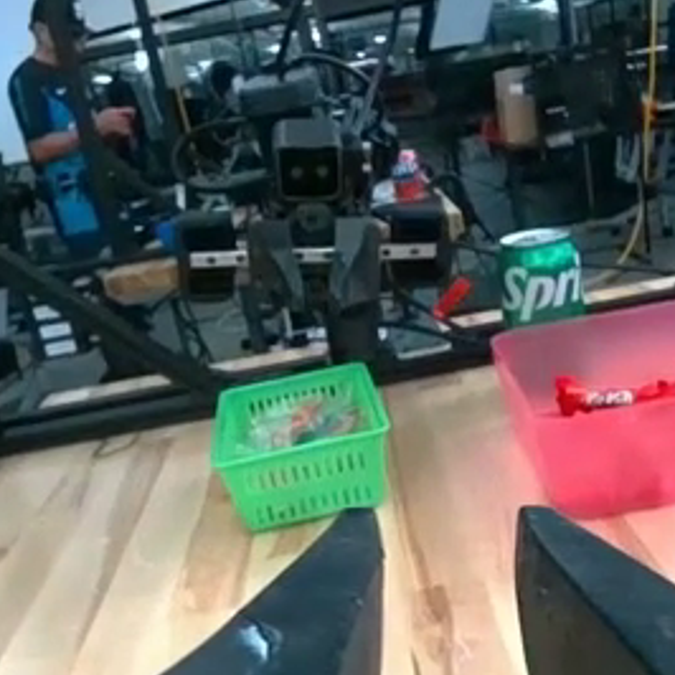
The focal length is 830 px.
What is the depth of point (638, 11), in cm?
396.4
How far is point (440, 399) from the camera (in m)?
0.701
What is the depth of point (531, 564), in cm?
9.7
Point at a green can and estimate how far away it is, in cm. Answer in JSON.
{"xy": [541, 275], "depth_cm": 62.6}
